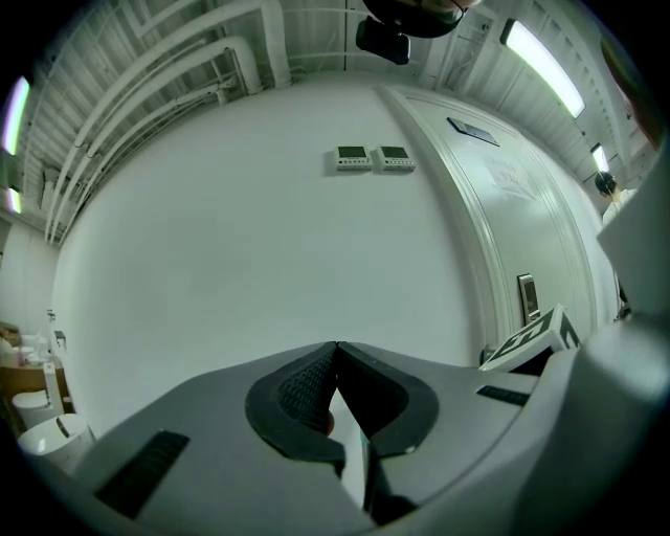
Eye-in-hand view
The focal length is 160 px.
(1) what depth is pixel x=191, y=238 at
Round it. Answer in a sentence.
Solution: Relative to the camera, pixel x=191, y=238 sits at a depth of 0.30 m.
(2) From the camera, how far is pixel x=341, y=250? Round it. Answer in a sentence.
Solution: As far as I can tell, pixel x=341, y=250 is 0.29 m from the camera.
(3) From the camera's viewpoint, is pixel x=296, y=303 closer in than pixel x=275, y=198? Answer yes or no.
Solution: yes
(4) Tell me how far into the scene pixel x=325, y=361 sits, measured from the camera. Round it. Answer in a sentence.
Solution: As far as I can tell, pixel x=325, y=361 is 0.09 m from the camera.
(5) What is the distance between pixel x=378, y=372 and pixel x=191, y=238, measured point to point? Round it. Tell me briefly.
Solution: Pixel x=378, y=372 and pixel x=191, y=238 are 0.45 m apart.
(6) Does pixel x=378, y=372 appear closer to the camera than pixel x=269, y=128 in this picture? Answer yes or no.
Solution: yes
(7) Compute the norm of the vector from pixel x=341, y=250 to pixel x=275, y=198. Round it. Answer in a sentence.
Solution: The vector from pixel x=341, y=250 to pixel x=275, y=198 has a length of 0.19 m.
